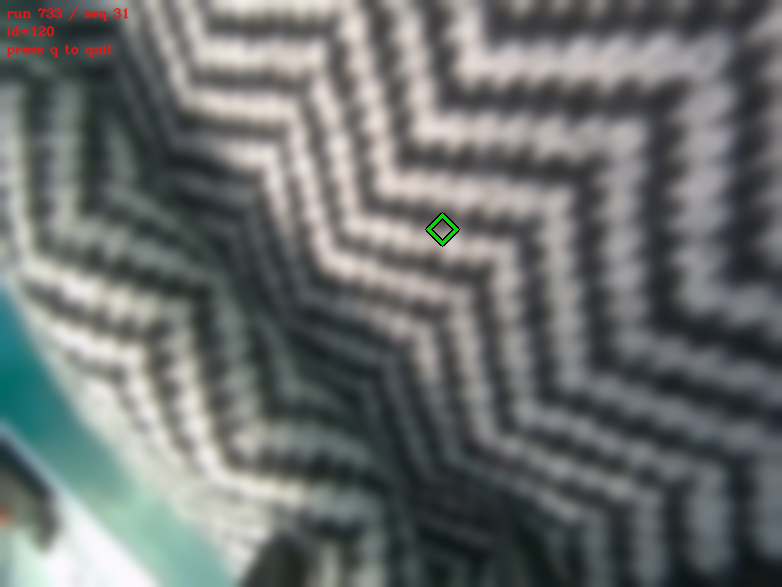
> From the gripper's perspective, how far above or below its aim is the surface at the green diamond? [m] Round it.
0.06 up
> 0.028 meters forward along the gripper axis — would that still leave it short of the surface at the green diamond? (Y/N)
N
